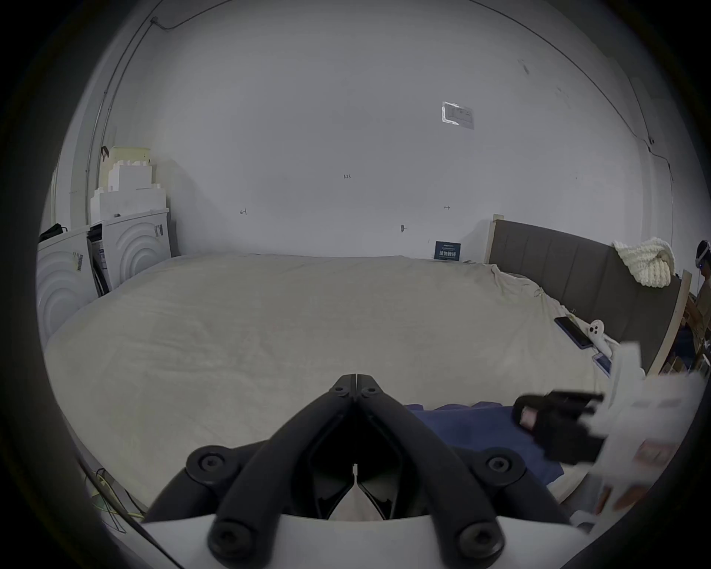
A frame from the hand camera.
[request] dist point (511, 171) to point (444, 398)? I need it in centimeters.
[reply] My estimate is 150.7 centimeters.
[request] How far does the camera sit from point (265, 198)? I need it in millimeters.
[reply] It's about 1114 millimeters away.
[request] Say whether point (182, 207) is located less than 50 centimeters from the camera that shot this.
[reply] No
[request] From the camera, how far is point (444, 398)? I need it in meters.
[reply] I'd say 0.298 meters.
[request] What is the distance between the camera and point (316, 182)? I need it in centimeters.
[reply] It's roughly 109.2 centimeters from the lens.
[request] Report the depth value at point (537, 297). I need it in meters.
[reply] Close to 0.649 meters.
